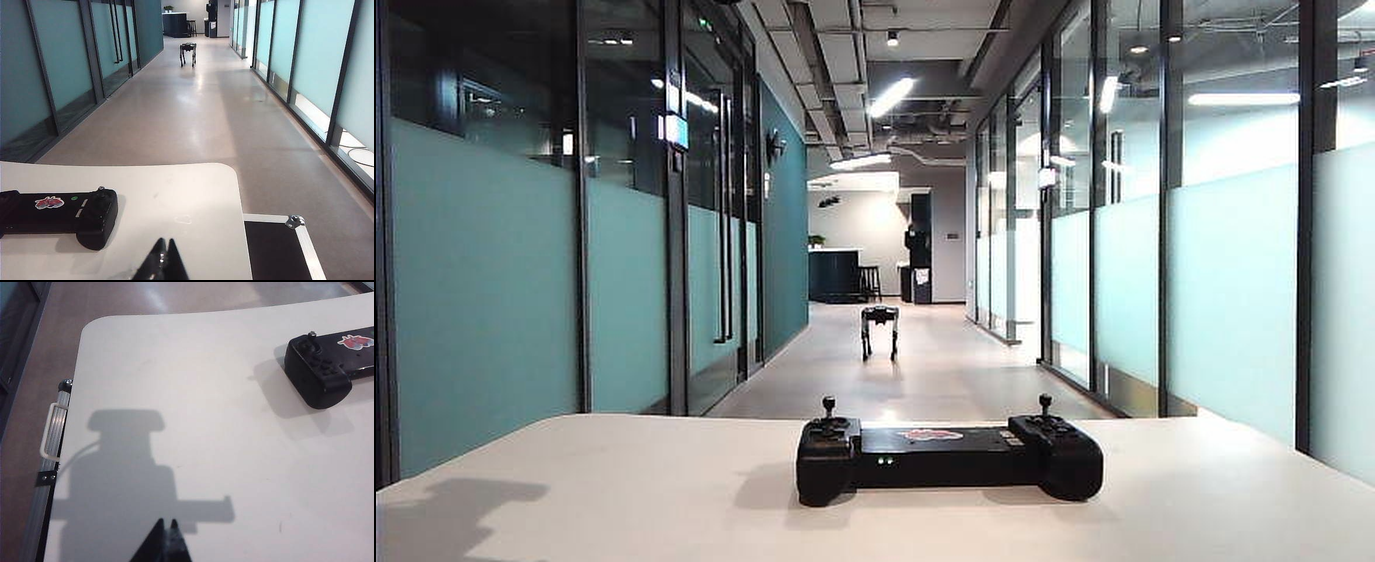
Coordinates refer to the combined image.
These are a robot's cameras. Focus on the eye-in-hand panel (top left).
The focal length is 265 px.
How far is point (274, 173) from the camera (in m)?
1.84
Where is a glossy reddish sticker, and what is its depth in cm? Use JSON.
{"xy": [49, 202], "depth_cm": 44.8}
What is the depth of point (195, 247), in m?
0.39
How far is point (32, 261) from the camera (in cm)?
37.5
